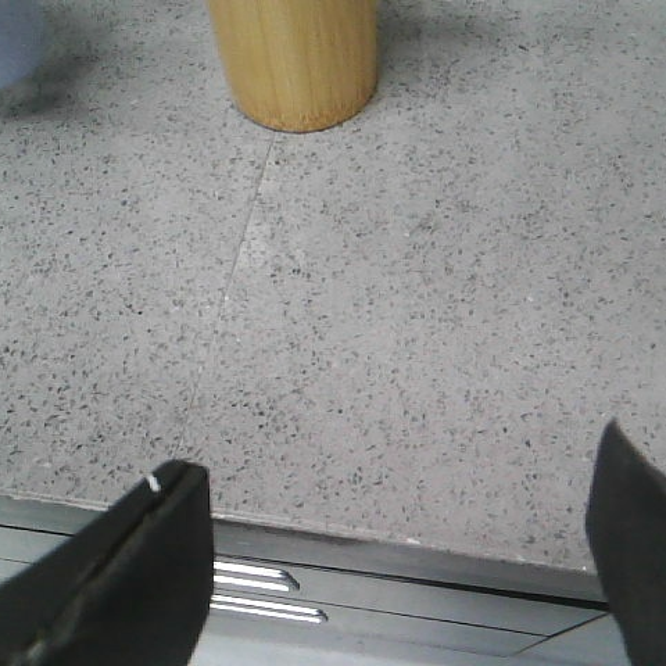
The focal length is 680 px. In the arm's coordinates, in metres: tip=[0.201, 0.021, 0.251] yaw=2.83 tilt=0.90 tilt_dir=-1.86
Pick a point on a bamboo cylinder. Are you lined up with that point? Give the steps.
Bamboo cylinder: pixel (299, 58)
Going straight down, the gripper lands at: (414, 622)
Error right in the image ≈ -0.044 m
Error up in the image ≈ 0.231 m
Image right, in the arm's axes = (cos(yaw), sin(yaw)) = (cos(2.83), sin(2.83)) = (-0.952, 0.307)
Image up, in the arm's axes = (-sin(yaw), cos(yaw)) = (-0.307, -0.952)
Move = error right * image right + error up * image up = -0.044 * (-0.952, 0.307) + 0.231 * (-0.307, -0.952) = (-0.029, -0.233) m
Target = tip + move = (0.201, 0.021) + (-0.029, -0.233) = (0.172, -0.212) m
Distance to move = sqrt((-0.029)^2 + (-0.233)^2) = 0.235 m
Lined up (within 0.02 m)? 0.235 >= 0.02, so no
